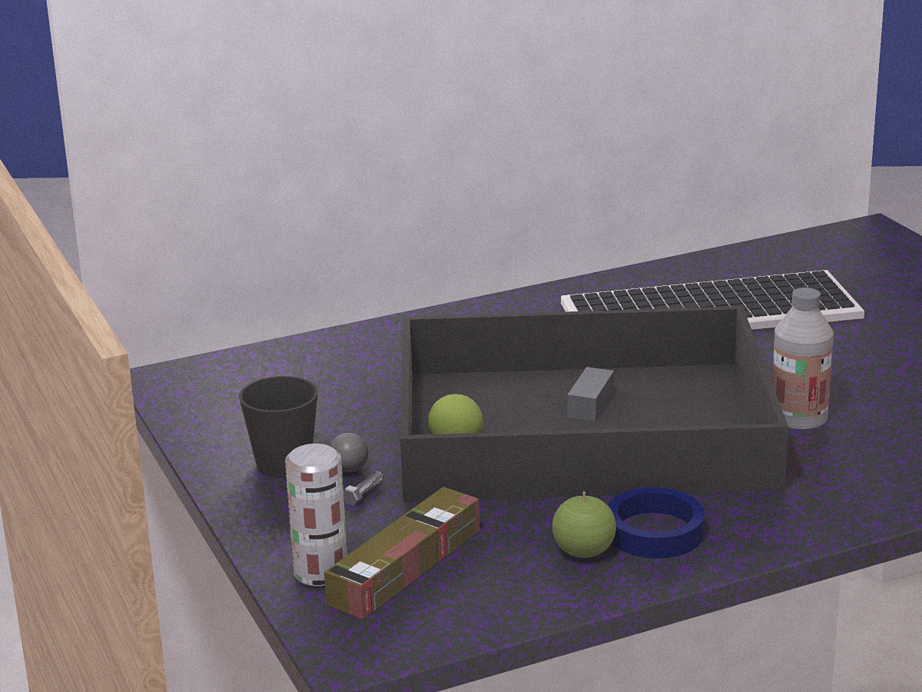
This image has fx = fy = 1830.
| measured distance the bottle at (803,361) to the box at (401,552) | 0.53 m |
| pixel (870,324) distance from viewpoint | 2.28 m |
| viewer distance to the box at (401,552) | 1.76 m |
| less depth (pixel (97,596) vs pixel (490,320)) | pixel (97,596) |
